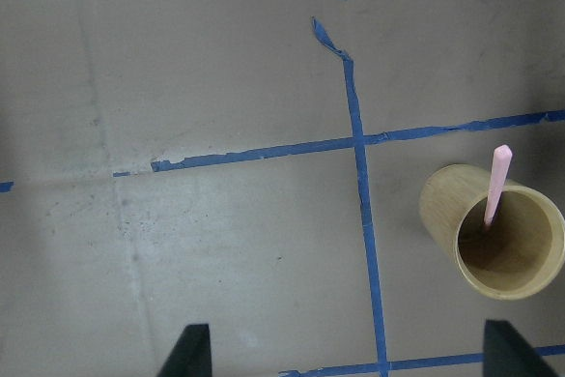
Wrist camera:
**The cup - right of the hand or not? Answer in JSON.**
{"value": true}

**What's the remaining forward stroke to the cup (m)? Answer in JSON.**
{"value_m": 0.201}

